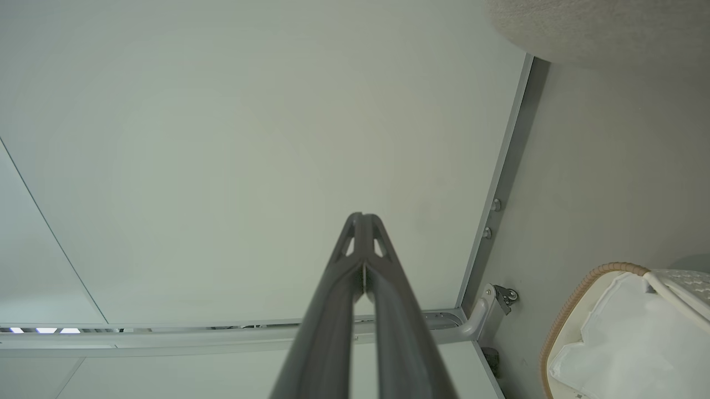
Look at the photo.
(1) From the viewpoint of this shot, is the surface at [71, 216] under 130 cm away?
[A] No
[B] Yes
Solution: [B]
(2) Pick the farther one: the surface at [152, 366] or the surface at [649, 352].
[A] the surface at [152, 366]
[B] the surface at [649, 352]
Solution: [A]
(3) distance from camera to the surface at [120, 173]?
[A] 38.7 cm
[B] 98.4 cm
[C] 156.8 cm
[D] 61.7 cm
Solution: [D]
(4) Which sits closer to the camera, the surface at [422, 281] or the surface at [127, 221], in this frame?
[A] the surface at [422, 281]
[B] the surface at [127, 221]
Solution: [B]
